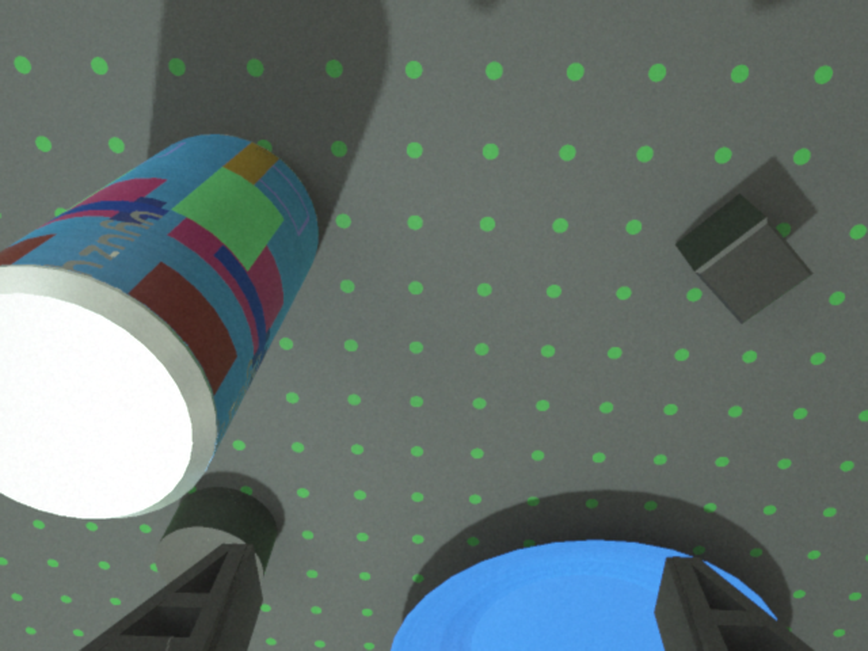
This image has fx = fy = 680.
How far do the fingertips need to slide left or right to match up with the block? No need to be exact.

I'd say 4in right.

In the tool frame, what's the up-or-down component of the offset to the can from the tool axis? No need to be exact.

1in up relative to the gripper axis.

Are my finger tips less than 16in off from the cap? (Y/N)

Y.

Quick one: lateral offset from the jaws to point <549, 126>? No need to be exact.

For point <549, 126>: 1in right.

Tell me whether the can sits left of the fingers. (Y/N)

Y.

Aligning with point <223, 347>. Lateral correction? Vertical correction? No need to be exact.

Shift 2in left and 1in up.

